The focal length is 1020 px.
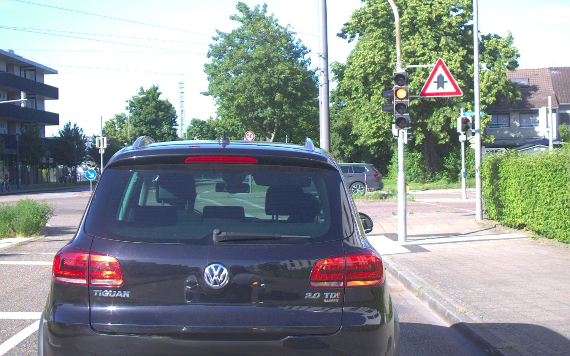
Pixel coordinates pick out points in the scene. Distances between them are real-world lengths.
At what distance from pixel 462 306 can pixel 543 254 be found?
5759 mm

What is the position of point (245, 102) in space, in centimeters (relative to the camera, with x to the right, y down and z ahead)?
(-251, -471, 6705)

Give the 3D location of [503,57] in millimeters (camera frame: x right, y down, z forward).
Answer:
(11234, -5894, 51848)

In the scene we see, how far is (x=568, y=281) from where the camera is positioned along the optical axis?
486 inches

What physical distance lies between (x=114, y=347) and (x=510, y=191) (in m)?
17.3

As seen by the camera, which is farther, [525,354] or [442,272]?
[442,272]

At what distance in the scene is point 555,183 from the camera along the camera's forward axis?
17.9 meters

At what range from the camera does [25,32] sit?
19492 mm

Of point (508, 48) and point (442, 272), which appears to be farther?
point (508, 48)

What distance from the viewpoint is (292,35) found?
2605 inches

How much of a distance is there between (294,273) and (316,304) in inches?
7.6

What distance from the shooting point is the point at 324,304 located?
4.74 m

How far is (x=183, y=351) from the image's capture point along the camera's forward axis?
4.74 meters

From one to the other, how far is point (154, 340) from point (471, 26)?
1976 inches

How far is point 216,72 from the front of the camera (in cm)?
7025

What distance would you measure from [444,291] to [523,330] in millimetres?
2841

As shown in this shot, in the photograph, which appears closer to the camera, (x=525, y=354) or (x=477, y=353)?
(x=525, y=354)

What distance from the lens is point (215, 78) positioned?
6993 centimetres

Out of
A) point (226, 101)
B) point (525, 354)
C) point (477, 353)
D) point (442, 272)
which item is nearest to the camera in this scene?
point (525, 354)

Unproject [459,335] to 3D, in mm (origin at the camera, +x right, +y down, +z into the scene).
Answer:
(1644, 1496, 9480)

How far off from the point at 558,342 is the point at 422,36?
41862 millimetres

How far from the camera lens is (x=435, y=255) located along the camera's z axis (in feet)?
54.2

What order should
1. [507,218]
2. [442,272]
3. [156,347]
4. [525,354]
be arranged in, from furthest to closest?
1. [507,218]
2. [442,272]
3. [525,354]
4. [156,347]
